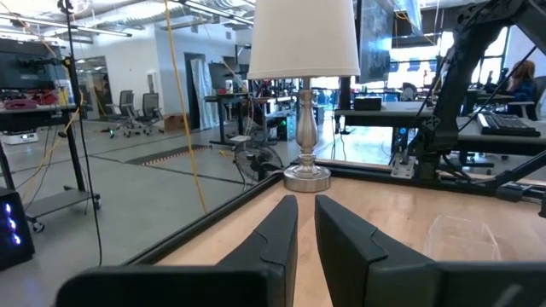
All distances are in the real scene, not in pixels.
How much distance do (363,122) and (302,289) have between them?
3.019ft

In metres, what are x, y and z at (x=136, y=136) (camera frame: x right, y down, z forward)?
(-2.882, -0.421, 5.693)

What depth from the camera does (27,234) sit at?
186.9cm

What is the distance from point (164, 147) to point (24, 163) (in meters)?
1.882

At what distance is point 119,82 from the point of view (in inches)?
221.66

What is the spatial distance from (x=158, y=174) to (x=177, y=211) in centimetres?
120.9

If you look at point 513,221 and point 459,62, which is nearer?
point 513,221

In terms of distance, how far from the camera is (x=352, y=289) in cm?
6.7

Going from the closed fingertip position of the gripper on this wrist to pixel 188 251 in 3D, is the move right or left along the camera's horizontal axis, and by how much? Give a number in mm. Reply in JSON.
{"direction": "left", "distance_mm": 153}

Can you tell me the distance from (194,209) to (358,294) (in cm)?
260.1

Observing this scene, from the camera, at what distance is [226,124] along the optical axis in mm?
5145

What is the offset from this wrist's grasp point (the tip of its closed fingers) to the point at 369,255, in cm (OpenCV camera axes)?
(1.1, 0.3, -4.9)

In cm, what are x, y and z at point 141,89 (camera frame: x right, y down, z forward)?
(-279.1, -138.3, 572.1)

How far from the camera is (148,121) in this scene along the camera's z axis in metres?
5.569

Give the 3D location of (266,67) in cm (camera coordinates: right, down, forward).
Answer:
(-2.0, -20.2, 63.1)

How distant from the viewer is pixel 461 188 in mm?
651

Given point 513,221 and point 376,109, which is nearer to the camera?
point 513,221

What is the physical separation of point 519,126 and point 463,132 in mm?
162

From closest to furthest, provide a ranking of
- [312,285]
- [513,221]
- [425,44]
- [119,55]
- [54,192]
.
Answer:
[312,285] → [513,221] → [54,192] → [425,44] → [119,55]

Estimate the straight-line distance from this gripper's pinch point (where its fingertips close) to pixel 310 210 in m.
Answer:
0.498

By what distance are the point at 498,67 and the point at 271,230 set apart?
5.102 m

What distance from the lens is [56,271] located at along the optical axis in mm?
1722

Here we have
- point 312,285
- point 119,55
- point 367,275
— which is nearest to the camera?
point 367,275

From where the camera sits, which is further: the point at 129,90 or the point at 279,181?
the point at 129,90

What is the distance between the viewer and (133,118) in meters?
5.516

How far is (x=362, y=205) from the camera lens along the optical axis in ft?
2.000

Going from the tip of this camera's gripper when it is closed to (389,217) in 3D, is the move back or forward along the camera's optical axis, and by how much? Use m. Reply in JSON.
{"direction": "forward", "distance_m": 0.440}
